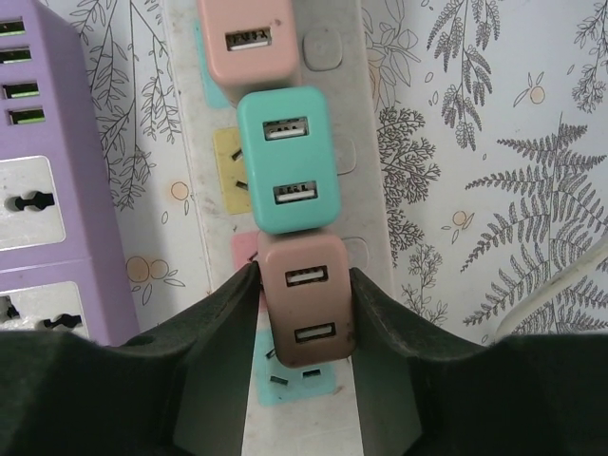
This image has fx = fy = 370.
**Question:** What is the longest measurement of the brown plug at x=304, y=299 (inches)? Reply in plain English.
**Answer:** It comes to about 1.6 inches.

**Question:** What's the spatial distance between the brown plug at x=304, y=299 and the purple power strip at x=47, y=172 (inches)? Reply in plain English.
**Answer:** Best guess: 4.4 inches.

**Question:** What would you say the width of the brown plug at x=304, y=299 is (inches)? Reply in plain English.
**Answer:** 1.0 inches wide.

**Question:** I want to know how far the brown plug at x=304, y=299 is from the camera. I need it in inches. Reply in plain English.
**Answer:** Around 4.4 inches.

